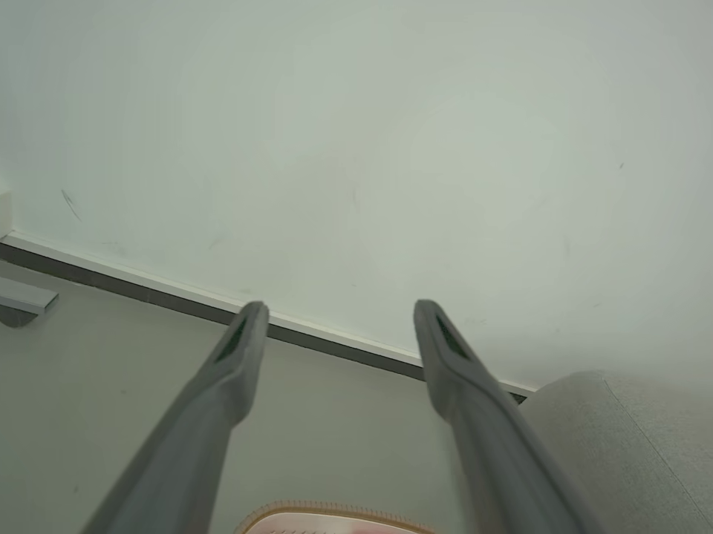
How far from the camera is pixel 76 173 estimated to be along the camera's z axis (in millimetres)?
595

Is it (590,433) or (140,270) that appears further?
(140,270)

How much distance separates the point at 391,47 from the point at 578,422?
0.63 m

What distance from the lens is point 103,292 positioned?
70.7 centimetres

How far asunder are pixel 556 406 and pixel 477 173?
0.41m

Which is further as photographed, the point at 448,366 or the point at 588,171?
the point at 588,171

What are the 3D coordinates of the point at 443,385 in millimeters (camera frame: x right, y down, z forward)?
(20, 28, 84)

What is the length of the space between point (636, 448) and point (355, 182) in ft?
1.85

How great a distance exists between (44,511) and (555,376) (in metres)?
1.04

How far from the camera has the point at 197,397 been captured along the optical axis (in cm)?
7.3

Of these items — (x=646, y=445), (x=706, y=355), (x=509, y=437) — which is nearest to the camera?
(x=509, y=437)

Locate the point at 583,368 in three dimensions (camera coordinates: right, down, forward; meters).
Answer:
(0.569, 0.257, 0.923)

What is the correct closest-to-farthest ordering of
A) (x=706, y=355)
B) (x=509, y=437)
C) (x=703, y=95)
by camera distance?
(x=509, y=437) → (x=703, y=95) → (x=706, y=355)

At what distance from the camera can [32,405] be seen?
481 mm

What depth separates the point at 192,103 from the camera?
1.831 feet

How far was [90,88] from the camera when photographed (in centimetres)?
53.4

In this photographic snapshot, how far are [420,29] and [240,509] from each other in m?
0.74

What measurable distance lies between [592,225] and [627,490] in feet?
1.50

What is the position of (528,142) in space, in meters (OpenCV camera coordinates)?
(0.286, -0.207, 0.627)

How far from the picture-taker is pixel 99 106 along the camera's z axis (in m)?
0.55

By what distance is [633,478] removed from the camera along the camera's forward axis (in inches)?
18.11

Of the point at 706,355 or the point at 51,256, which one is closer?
the point at 51,256

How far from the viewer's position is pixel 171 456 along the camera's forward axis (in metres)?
0.06
